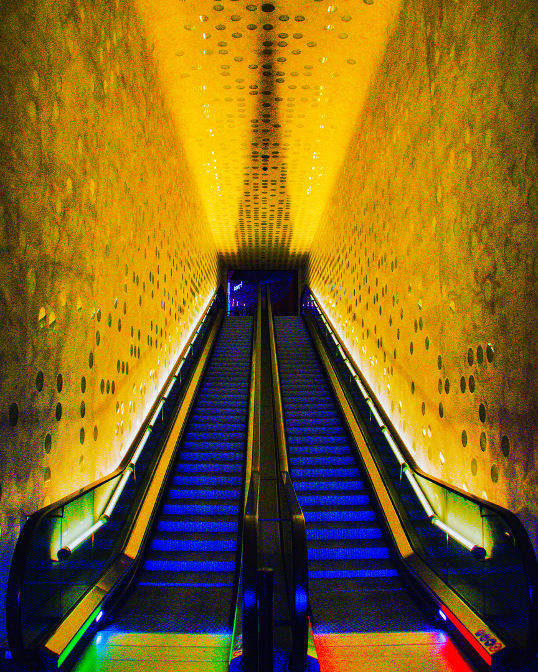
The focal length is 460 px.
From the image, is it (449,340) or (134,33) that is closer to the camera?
(449,340)

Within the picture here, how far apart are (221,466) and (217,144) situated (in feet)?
16.9

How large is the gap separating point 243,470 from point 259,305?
7143 mm

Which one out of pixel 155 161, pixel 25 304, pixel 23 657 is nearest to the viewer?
pixel 23 657

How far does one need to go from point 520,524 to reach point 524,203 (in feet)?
5.41

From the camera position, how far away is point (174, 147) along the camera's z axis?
679 centimetres

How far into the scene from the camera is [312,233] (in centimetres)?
1248

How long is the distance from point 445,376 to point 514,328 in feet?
3.70

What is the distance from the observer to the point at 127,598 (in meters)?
3.44

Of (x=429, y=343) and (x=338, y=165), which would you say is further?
(x=338, y=165)

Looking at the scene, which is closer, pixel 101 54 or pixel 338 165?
pixel 101 54

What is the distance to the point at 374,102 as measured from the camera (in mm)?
5727

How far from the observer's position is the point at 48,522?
7.75 ft

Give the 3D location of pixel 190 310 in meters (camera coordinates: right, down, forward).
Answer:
(-1.55, -0.50, 9.01)

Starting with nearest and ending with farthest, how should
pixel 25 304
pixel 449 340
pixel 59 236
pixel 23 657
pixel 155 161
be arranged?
pixel 23 657 < pixel 25 304 < pixel 59 236 < pixel 449 340 < pixel 155 161

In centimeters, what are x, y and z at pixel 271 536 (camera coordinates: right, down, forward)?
(1, 127, 290)

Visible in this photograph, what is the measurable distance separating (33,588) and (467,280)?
317 cm

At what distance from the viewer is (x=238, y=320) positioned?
12.7 metres

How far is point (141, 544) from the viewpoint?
12.5 feet

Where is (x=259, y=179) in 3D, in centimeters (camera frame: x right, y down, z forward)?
(-17, -303, 884)

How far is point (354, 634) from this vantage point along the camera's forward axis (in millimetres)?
2986

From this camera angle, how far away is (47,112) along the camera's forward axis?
2.74m

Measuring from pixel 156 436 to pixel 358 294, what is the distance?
12.3ft
